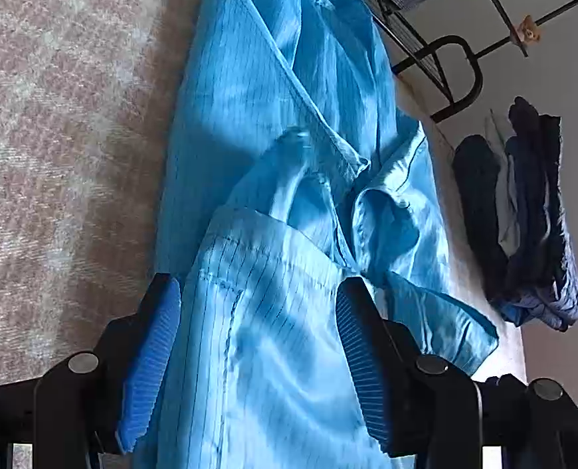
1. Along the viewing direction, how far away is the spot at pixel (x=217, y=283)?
19.7 cm
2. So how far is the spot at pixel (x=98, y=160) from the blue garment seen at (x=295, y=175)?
11.7 cm
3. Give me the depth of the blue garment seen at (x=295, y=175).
25.1 cm
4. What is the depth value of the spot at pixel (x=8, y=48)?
17.0 cm
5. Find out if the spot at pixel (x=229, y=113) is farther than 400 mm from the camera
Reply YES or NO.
NO
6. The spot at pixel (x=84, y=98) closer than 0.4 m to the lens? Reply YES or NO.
YES
